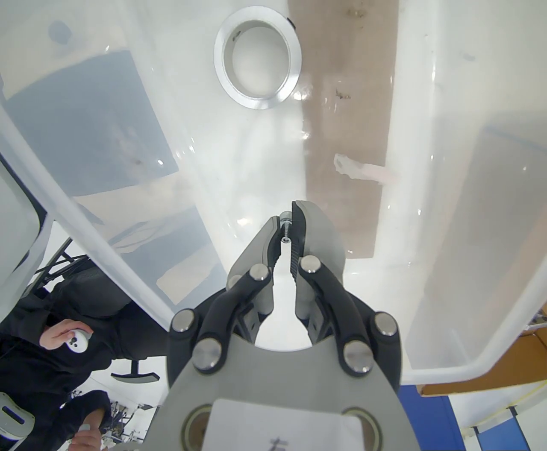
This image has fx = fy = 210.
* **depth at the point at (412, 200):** 17.4 cm
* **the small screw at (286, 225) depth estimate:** 12.4 cm
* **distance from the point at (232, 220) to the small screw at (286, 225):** 8.8 cm
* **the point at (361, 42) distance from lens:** 11.6 cm
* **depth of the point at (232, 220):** 19.6 cm
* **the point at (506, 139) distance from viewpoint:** 12.7 cm
